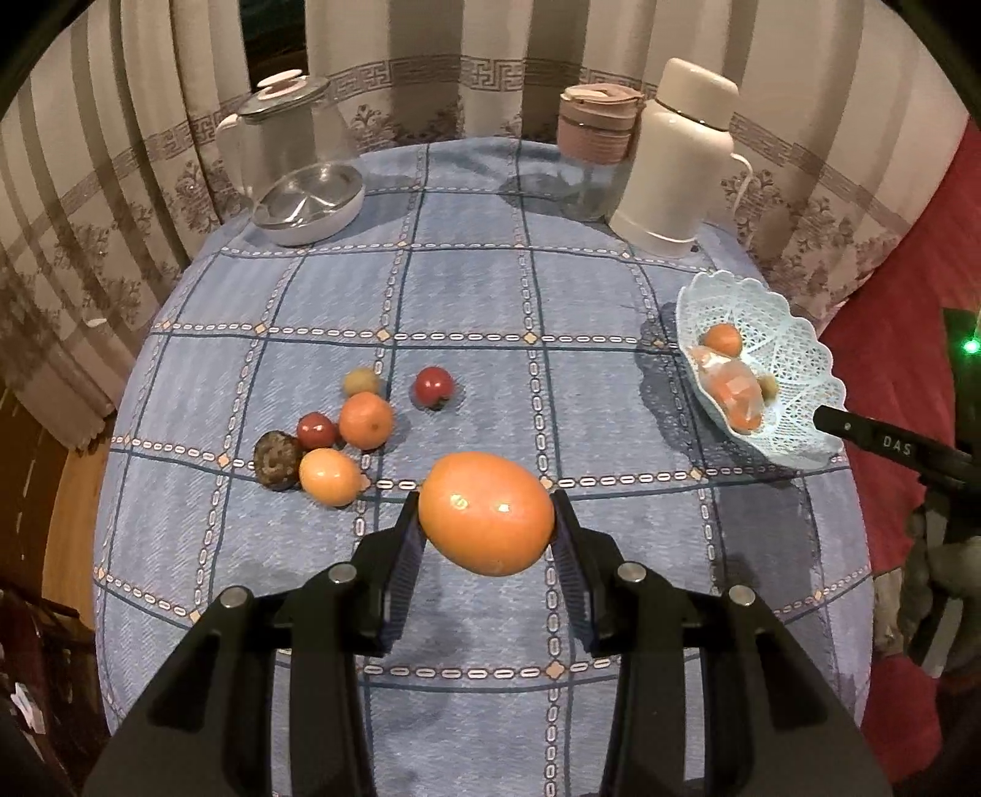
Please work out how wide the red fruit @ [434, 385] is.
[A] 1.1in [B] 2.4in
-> A
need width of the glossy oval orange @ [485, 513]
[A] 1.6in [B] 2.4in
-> A
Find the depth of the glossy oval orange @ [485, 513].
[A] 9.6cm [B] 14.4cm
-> A
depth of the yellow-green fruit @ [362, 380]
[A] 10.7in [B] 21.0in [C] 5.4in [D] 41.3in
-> A
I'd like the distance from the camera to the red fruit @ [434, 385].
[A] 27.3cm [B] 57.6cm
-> A
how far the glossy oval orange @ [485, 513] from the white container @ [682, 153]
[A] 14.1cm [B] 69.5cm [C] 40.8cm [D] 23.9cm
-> C
